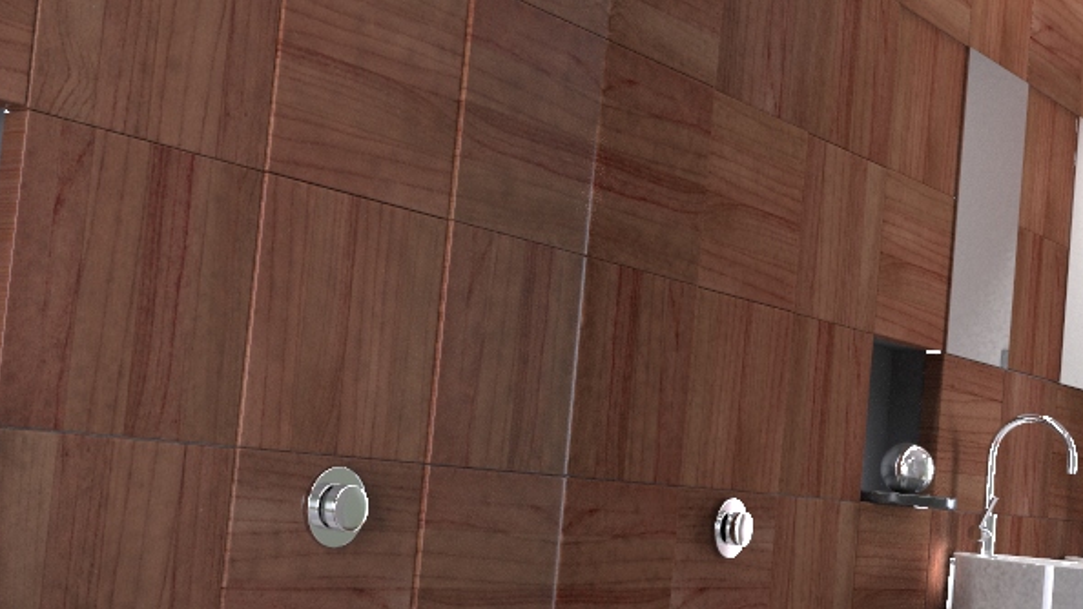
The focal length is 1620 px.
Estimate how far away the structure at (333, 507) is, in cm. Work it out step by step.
Edges: (337, 466), (337, 547)
True span ≈ 9.7 cm
Span in pixels = 547 - 466 = 81 px
Depth = focal length * true span / span in pixels = 1620 * 9.7 / 81 = 194.0 cm
